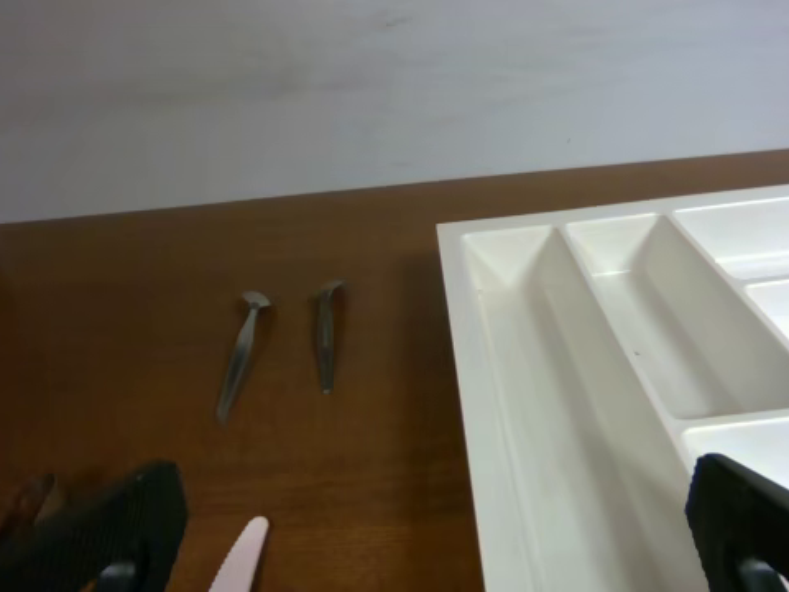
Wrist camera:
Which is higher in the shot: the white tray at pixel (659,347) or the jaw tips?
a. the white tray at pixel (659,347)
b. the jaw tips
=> a
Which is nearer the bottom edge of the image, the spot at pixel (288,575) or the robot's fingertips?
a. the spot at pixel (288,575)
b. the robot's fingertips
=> a
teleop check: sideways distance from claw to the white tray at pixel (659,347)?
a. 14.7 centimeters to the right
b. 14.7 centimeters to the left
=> a
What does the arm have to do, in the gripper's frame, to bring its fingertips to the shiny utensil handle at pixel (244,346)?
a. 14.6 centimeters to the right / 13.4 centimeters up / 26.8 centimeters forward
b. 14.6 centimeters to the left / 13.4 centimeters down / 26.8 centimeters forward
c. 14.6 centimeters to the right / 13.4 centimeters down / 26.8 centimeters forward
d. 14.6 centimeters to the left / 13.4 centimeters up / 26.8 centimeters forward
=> b
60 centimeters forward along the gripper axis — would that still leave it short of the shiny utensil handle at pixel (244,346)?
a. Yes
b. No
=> b
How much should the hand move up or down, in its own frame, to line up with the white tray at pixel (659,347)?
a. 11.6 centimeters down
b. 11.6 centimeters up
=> a
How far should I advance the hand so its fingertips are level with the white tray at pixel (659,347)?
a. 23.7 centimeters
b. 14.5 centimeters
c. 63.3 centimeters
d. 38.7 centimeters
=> a
